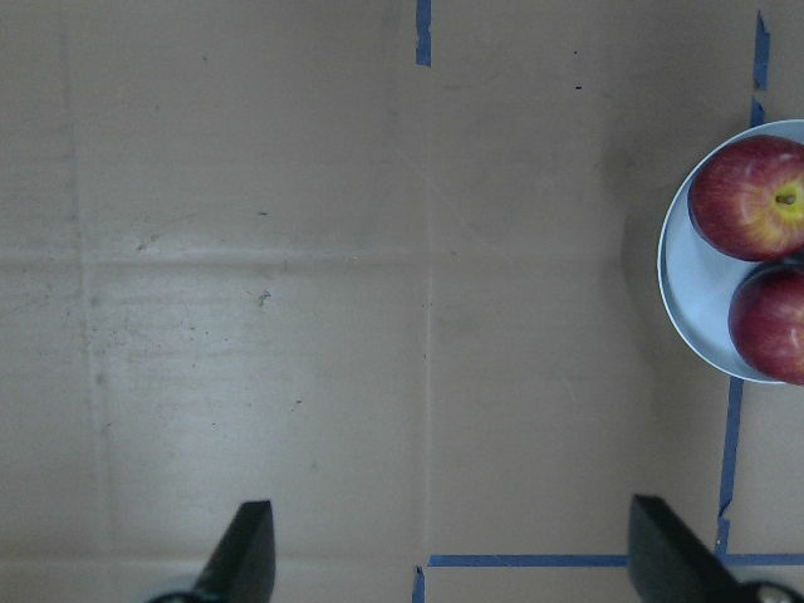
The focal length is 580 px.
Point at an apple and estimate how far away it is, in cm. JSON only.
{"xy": [746, 191], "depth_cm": 34.5}
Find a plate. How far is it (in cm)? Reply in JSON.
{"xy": [699, 279], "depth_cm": 41.5}
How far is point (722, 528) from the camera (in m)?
0.453
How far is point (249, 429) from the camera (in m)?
0.442
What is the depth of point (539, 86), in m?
0.404
